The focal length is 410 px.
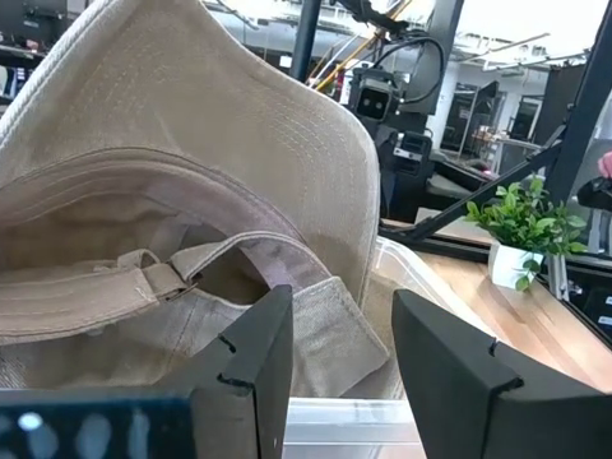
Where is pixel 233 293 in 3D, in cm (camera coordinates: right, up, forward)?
(-3.7, -3.3, 21.2)

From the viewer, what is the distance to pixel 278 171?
0.700 feet

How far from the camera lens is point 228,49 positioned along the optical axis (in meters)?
0.20

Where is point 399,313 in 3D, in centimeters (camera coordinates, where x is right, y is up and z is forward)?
(2.3, -2.0, 9.9)

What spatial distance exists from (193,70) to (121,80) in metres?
0.04

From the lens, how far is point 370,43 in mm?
615

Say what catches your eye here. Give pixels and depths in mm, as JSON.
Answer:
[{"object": "hat", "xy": [154, 218], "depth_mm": 193}]

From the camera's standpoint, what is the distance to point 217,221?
0.642 ft

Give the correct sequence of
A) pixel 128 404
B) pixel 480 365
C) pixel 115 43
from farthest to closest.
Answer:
pixel 115 43 → pixel 480 365 → pixel 128 404

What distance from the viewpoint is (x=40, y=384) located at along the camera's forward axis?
0.545 feet

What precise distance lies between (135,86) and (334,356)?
0.484 ft

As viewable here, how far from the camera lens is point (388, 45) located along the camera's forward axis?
2.023 ft

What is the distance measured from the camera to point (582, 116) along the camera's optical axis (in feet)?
2.12

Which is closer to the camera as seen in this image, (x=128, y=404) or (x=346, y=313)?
(x=128, y=404)

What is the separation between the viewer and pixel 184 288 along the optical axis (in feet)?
0.60

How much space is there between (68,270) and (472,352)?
0.558ft

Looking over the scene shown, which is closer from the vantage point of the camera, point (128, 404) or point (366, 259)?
point (128, 404)

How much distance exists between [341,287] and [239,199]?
63 millimetres
